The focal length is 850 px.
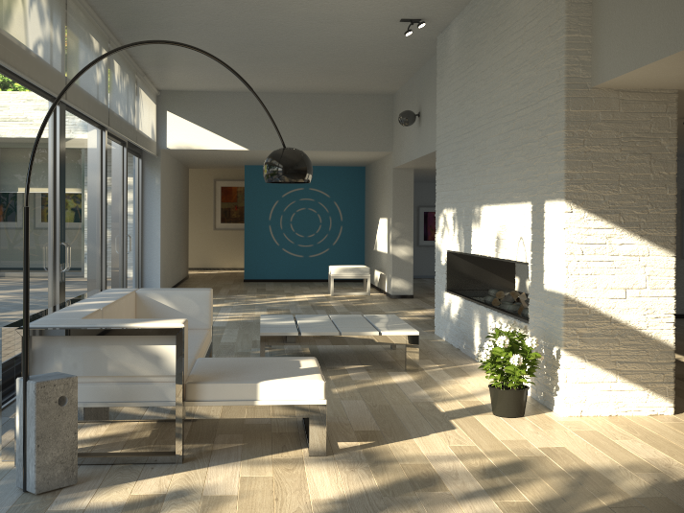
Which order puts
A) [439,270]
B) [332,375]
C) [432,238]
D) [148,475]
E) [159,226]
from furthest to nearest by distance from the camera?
[432,238]
[159,226]
[439,270]
[332,375]
[148,475]

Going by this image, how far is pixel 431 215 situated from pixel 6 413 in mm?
13850

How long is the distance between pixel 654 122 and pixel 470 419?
81.8 inches

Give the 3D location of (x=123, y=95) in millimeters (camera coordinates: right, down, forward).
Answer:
(-2429, -1790, 9370)

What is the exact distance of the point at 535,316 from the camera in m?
5.57

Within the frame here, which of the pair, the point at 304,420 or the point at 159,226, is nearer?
the point at 304,420

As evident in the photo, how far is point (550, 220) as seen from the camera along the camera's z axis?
527cm

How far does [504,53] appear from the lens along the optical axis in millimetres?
6251

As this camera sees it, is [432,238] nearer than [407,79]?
No

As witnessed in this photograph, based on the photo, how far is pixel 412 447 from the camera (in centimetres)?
438

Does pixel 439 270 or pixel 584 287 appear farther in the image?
pixel 439 270

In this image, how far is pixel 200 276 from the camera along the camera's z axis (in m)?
17.5

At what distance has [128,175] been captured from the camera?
11.3 m

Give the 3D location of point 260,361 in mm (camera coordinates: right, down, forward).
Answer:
(-455, 582, 4759)

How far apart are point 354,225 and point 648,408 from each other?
11.2m

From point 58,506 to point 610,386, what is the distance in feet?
10.6

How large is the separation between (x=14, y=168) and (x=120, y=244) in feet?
15.5

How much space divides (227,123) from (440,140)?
4839mm

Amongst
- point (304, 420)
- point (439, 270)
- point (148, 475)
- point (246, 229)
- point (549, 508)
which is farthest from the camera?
point (246, 229)

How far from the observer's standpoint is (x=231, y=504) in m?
3.47

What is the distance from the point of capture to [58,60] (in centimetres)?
641

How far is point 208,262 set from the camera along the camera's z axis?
19.7m

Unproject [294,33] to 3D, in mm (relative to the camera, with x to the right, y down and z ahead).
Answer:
(-474, -2255, 8514)
